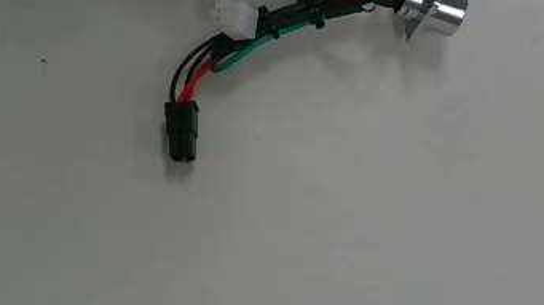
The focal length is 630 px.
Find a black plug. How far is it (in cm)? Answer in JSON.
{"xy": [181, 122], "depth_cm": 28.5}
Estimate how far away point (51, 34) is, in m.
0.307
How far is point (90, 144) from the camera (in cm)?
28.9
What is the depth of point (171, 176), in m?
0.288
